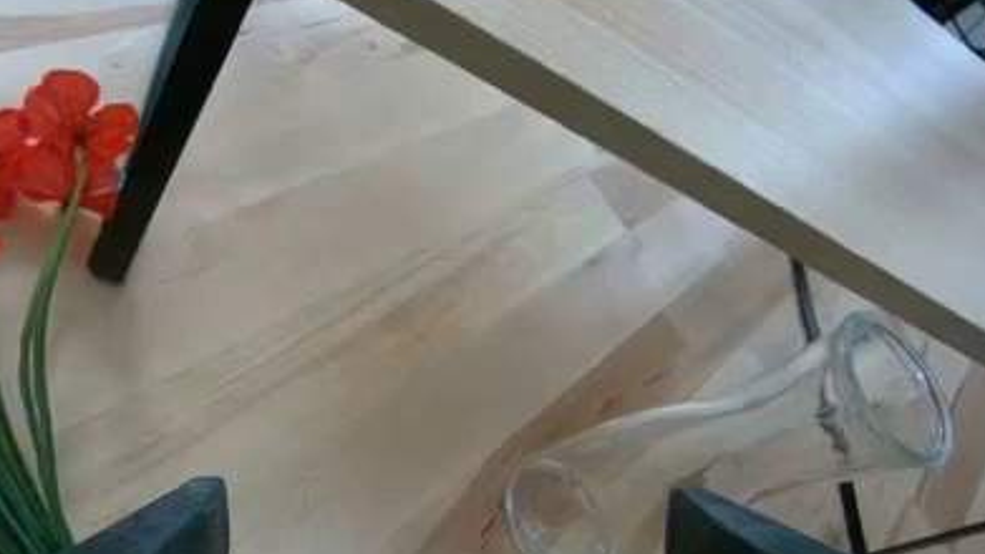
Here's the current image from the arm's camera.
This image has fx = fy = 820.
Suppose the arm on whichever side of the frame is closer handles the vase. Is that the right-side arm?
Yes.

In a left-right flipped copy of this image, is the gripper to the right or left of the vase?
Right.

